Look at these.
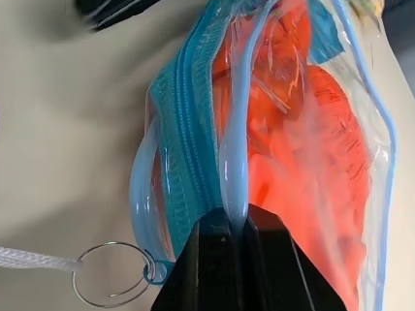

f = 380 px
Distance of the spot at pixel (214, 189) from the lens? approximately 9.7 cm
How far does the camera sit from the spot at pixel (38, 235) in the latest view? approximately 11.3 cm
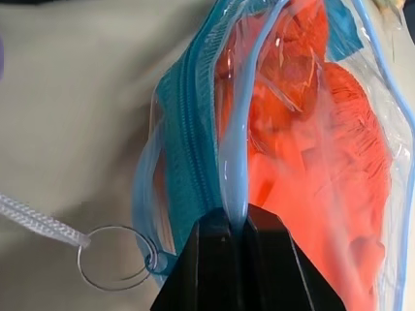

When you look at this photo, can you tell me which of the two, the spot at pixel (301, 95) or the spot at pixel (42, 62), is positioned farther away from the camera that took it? the spot at pixel (301, 95)
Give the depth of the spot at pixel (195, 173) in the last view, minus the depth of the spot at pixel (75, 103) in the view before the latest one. -4.0 cm
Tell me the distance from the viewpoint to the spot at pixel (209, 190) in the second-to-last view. approximately 9.8 cm
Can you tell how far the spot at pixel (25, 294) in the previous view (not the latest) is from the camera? approximately 10.5 cm
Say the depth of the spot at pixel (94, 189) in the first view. approximately 13.4 cm
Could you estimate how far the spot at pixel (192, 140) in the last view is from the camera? approximately 10.6 cm
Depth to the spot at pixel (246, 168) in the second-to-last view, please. approximately 9.3 cm
